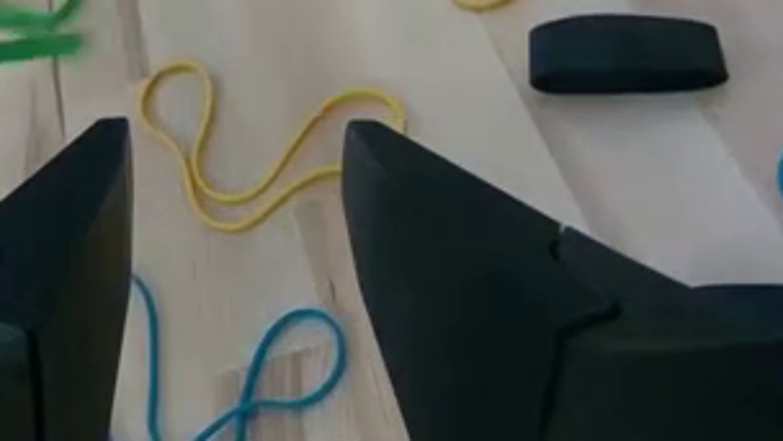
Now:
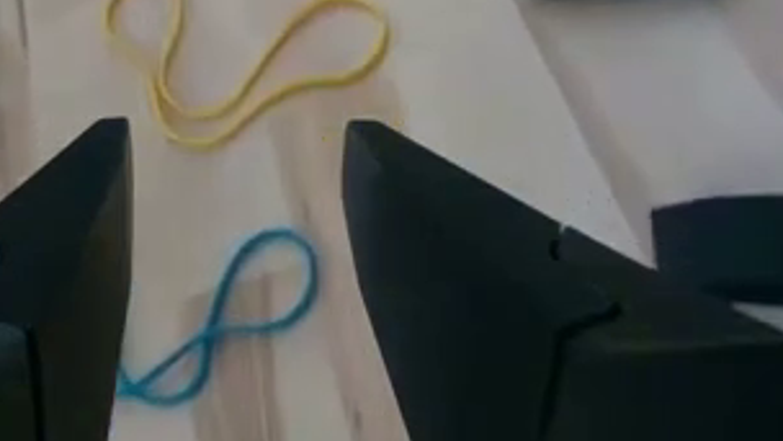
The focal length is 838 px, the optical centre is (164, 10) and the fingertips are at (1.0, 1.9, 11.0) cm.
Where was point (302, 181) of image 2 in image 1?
[329, 265]
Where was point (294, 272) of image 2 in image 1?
[323, 351]
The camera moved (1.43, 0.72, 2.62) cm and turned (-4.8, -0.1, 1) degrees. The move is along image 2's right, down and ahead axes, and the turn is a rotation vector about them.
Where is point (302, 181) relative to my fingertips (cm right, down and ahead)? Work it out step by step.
In image 1: (329, 265)
Lens distortion: small
Corrected for the turn = (329, 265) rotated by (4.8, 0.1, -1) degrees = (331, 187)
Disparity in x = 331 - 302 = 29 px
Pixels from centre = 331 - 164 = 167 px
Depth = (focal length * move right - pixels from centre * move ahead) / disparity = (838 * 1.43 - 167 * 2.62) / 29 = (1198.34 - 437.54) / 29 = 760.8 / 29 = 26.2 cm
Right of the camera = (x - centre x) * depth / focal length = (302 - 164) * 26.2 / 838 = 4.3 cm
Down from the camera = (y - centre y) * depth / focal length = (181 - 10) * 26.2 / 838 = 5.3 cm
From the fingertips = (right, down, depth) - fingertips = (4.3, 5.3, 26.2) - (1.0, 1.9, 11.0) = (3.3, 3.4, 15.2) cm
Between the fingers? no
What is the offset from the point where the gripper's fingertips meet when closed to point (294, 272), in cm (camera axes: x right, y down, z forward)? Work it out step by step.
In image 1: (323, 351)
Lens distortion: small
Corrected for the turn = (323, 351) rotated by (4.8, 0.1, -1) degrees = (325, 269)
Disparity in x = 325 - 294 = 31 px
Pixels from centre = 325 - 164 = 161 px
Depth = (focal length * move right - pixels from centre * move ahead) / disparity = (838 * 1.43 - 161 * 2.62) / 31 = (1198.34 - 421.82) / 31 = 776.52 / 31 = 25.0 cm
Right of the camera = (x - centre x) * depth / focal length = (294 - 164) * 25.0 / 838 = 3.9 cm
Down from the camera = (y - centre y) * depth / focal length = (272 - 10) * 25.0 / 838 = 7.8 cm
From the fingertips = (right, down, depth) - fingertips = (3.9, 7.8, 25.0) - (1.0, 1.9, 11.0) = (2.9, 5.9, 14.0) cm
Between the fingers? no
